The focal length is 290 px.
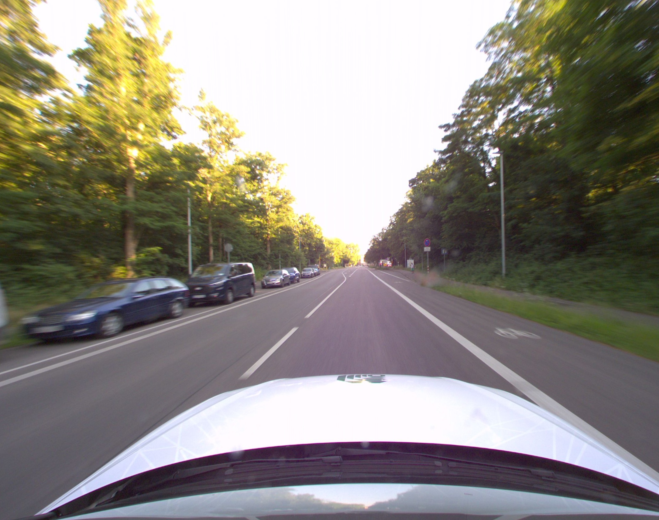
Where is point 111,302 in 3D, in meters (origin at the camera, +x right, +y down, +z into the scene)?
(-5.60, 1.09, 8.24)

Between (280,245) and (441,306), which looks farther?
(280,245)

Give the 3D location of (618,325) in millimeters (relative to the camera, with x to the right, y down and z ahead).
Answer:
(5794, 1293, 5363)

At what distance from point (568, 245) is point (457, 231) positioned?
10765 millimetres

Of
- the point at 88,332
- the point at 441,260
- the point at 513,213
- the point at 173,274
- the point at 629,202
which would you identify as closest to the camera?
the point at 88,332

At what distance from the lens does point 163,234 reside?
24570 millimetres

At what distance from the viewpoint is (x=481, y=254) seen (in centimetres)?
2476

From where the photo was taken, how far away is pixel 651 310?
26.3ft

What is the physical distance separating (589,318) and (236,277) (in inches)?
542

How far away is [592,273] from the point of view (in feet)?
36.3

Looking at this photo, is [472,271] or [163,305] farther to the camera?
[472,271]

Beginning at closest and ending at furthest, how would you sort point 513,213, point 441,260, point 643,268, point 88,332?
point 88,332
point 643,268
point 513,213
point 441,260

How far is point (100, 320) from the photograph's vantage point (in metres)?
7.63

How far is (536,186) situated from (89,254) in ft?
89.2

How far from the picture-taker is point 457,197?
29.8m

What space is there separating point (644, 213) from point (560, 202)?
33.4 feet

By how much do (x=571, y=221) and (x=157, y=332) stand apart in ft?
70.6

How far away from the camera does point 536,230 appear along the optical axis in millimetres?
15399

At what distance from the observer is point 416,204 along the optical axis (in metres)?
34.7

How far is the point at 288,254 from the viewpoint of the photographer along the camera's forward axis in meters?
57.4

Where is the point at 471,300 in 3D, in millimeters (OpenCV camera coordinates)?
(5978, 1671, 11759)

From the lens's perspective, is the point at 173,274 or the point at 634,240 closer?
the point at 634,240

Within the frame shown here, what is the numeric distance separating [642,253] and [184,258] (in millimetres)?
29830
